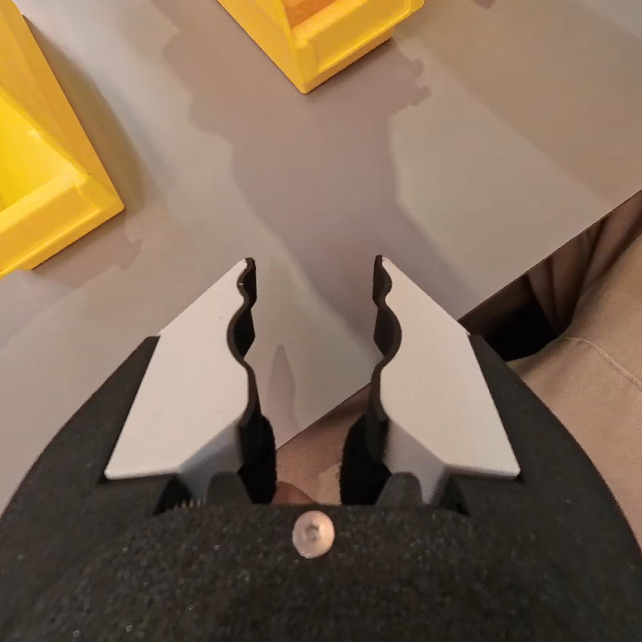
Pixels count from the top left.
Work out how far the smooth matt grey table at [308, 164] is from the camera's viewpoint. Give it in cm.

Roughly 22.3 cm.

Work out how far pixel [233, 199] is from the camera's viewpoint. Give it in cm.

Roughly 22.5 cm.

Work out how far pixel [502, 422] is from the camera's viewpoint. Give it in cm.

Roughly 7.3 cm.

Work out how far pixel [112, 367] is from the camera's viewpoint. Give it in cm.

Roughly 21.3 cm.

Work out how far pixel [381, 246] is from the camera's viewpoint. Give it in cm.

Roughly 20.5 cm.

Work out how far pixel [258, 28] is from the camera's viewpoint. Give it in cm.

Roughly 21.9 cm.

